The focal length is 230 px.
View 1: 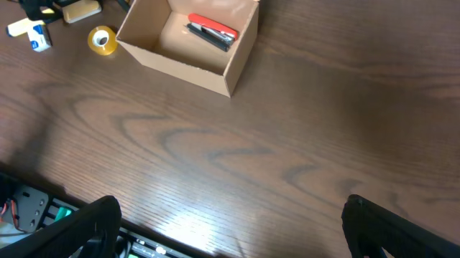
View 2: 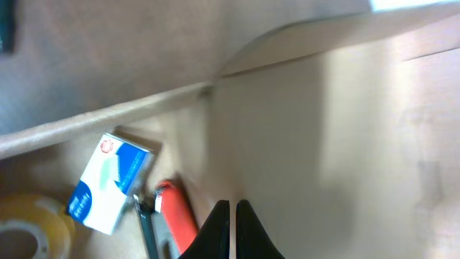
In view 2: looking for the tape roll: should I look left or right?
left
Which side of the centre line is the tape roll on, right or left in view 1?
left
